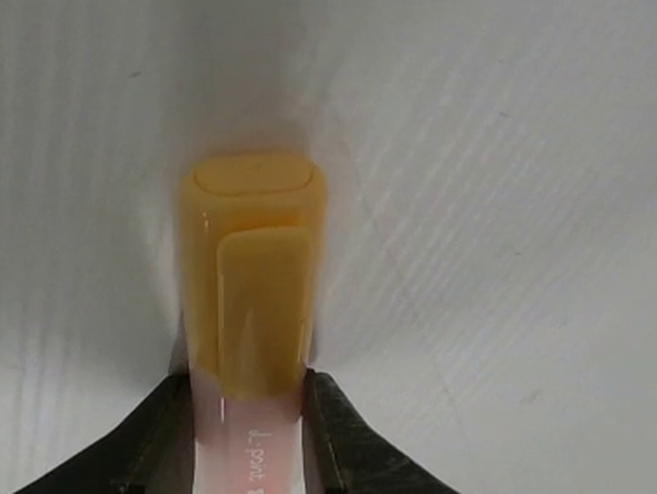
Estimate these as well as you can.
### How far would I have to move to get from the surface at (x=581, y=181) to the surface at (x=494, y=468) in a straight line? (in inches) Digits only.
4.4

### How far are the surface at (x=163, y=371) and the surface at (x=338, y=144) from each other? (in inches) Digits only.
2.4

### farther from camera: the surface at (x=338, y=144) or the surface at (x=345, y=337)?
surface at (x=345, y=337)

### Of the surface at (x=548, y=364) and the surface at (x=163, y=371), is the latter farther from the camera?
No.

